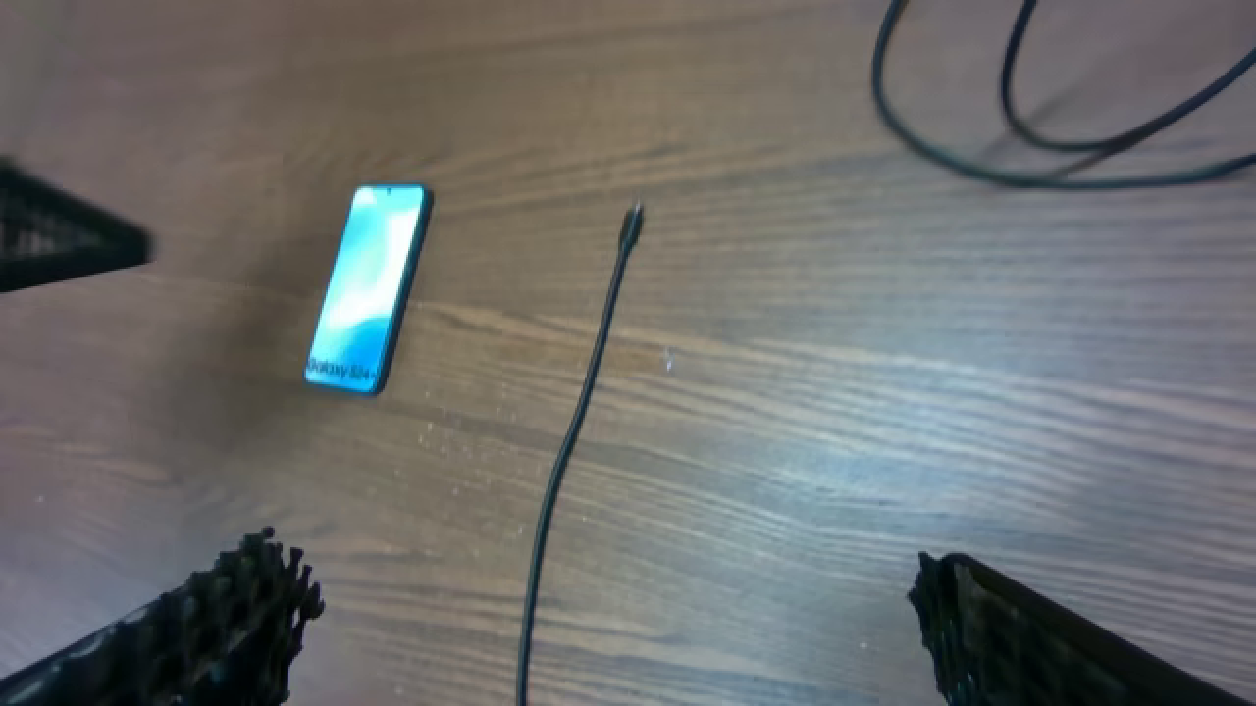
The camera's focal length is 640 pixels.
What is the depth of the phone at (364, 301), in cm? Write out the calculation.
Real span ≈ 15.9 cm
Edge pixels: (341, 389), (396, 184)
Apparent span = sqrt((396 - 341)^2 + (389 - 184)^2) = 212 px
Depth = focal length * real span / apparent span = 640 * 15.9 / 212 = 48.0 cm
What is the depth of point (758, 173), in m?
0.38
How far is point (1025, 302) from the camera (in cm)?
30.6
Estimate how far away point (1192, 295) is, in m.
0.28
